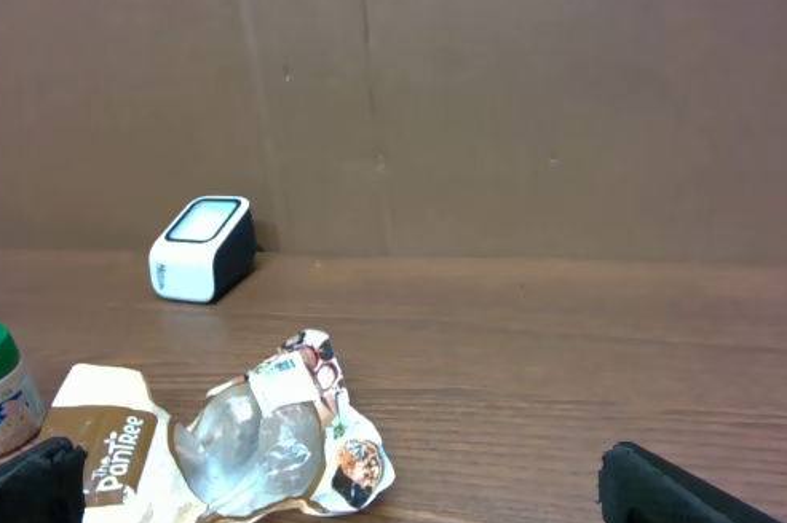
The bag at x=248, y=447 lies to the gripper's left.
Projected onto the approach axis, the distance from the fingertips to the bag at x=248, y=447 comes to 18 centimetres.
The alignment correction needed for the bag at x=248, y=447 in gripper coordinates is 7 centimetres left and 16 centimetres down.
